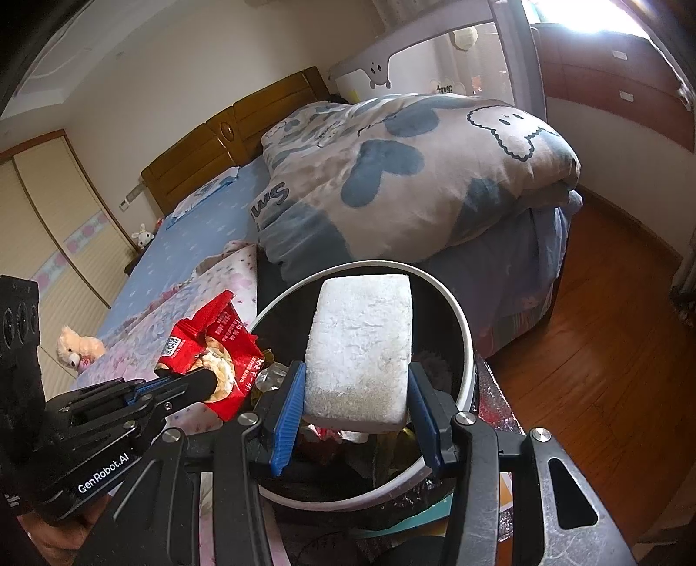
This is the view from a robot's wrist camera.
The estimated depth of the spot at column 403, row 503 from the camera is 11.8 cm.
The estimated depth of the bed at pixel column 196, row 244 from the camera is 92.2 cm.
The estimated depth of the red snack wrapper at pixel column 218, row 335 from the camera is 16.6 cm.
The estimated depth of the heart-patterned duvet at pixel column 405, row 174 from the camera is 30.6 cm.
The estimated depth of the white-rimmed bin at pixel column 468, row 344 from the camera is 14.2 cm.
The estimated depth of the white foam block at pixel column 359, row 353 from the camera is 11.6 cm.
